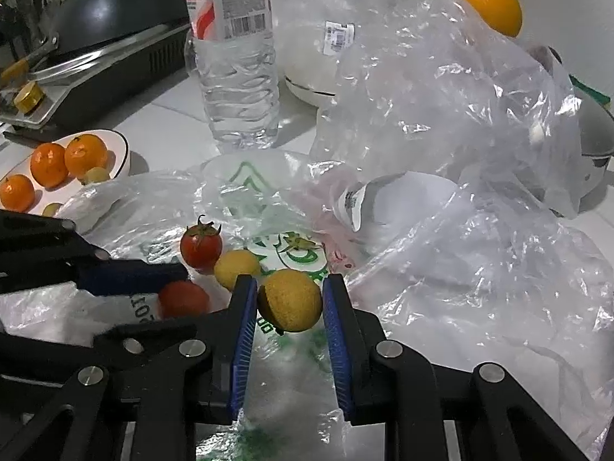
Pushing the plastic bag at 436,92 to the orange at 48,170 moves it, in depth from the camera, farther
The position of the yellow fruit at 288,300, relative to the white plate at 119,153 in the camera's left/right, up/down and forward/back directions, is 15.5 centimetres to the right, 7.5 centimetres down and 16.9 centimetres back.
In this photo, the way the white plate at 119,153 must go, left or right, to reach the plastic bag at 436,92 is right.
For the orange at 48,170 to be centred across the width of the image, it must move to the right.
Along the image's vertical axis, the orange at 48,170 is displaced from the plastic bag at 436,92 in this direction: down.
